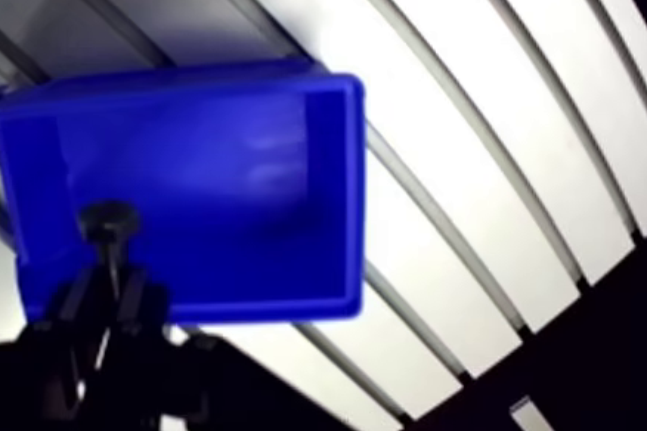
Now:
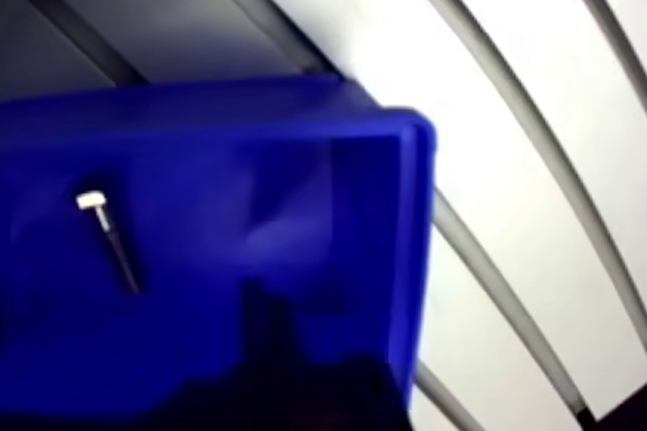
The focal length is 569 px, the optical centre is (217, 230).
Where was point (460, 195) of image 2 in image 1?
[401, 143]
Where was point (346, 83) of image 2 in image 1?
[315, 64]
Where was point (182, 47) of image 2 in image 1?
[200, 40]
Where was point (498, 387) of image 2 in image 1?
[445, 298]
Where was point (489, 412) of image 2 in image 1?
[440, 321]
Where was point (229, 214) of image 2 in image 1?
[234, 159]
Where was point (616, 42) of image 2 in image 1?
[519, 29]
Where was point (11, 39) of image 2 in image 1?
[75, 33]
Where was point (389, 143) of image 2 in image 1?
[337, 97]
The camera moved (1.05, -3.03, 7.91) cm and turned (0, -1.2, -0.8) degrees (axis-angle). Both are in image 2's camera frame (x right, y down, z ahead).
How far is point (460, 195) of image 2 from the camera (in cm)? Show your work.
In image 1: (401, 143)
Lens distortion: too large to triangulate
Depth by eye ≈ 19.6 cm
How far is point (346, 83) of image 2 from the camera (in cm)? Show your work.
In image 1: (315, 64)
Lens distortion: too large to triangulate
Depth by eye ≈ 17.5 cm
